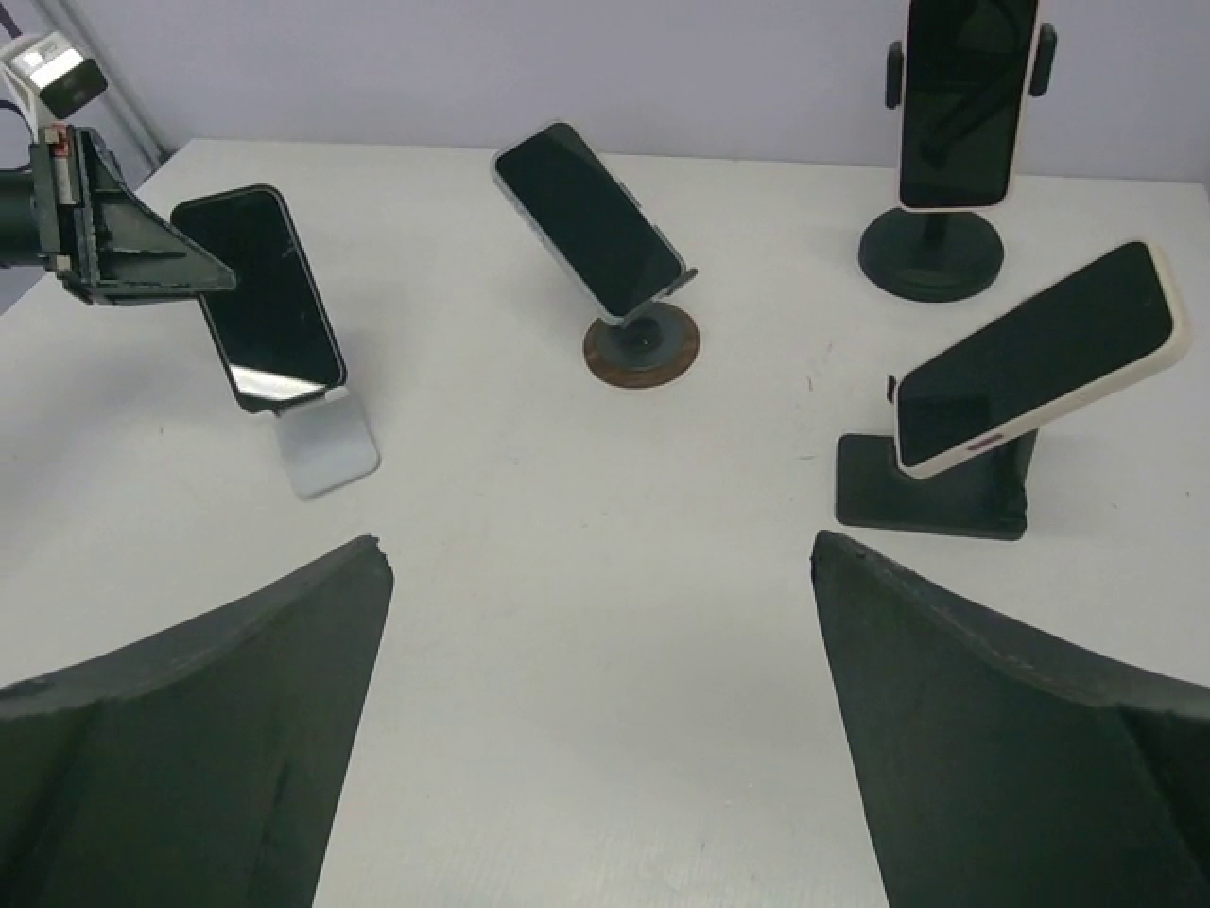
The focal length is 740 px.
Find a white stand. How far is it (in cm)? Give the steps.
Pixel: (326, 443)
Endpoints: (283, 460), (367, 425)
Size in pixels = sqrt((367 - 283)^2 + (460 - 425)^2) = 91 px
True size ≈ 7.0 cm
Distance = focal length * true size / size in pixels = 740 * 7.0 / 91 = 56.9 cm
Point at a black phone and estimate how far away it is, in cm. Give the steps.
Pixel: (968, 46)
Endpoints: (904, 101), (1021, 108)
Size in pixels = sqrt((1021 - 904)^2 + (108 - 101)^2) = 117 px
True size ≈ 7.0 cm
Distance = focal length * true size / size in pixels = 740 * 7.0 / 117 = 44.3 cm
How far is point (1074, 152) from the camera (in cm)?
63.7
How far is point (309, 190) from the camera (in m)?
0.809
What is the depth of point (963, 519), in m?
0.458
